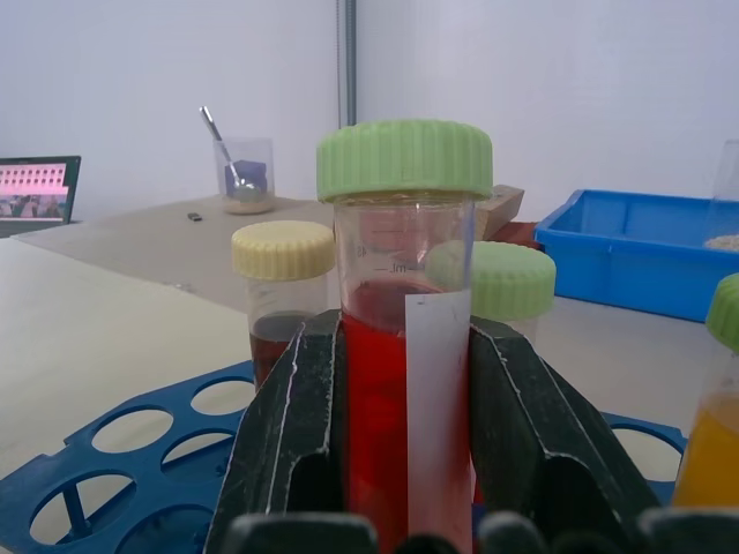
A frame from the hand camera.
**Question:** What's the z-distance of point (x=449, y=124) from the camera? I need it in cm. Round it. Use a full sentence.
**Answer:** Along the camera's viewing axis, point (x=449, y=124) is 7 cm out.

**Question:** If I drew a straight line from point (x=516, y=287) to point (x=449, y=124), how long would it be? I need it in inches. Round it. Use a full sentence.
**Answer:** The estimated distance from point (x=449, y=124) to point (x=516, y=287) is 2 in.

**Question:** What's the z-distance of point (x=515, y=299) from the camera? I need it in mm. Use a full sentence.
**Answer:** Point (x=515, y=299) sits 106 mm from the camera.

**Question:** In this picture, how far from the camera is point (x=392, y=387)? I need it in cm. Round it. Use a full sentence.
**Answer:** Point (x=392, y=387) appears at a camera distance of 8 cm.

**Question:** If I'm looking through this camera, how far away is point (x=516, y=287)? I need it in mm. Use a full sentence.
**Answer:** In this image, the depth of point (x=516, y=287) is roughly 106 mm.

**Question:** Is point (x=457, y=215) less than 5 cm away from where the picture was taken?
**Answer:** No

